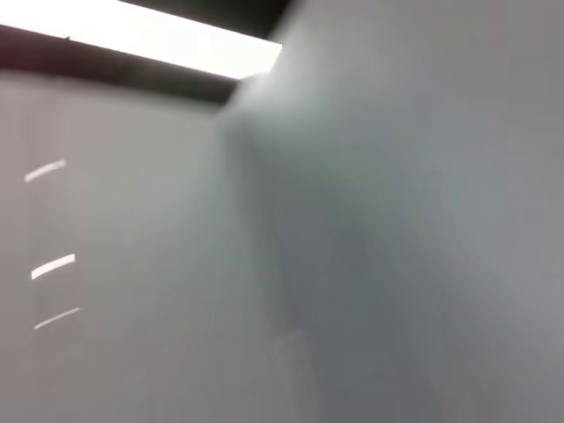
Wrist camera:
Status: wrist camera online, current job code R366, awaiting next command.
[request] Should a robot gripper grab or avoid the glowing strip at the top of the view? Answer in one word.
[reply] Avoid
[request] So how far away from us is the ceiling light at (150, 40) in this picture (inches)?
[reply] 52.6 inches
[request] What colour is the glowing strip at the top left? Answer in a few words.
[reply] Bright white
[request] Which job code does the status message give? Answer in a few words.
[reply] R366
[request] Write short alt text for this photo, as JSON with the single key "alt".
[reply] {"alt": "Blurry close view of plain grey surfaces with a bright strip light at the top left"}
[request] What depth would a depth sensor at the camera report for the point at (44, 233) (inches)?
[reply] 33.9 inches
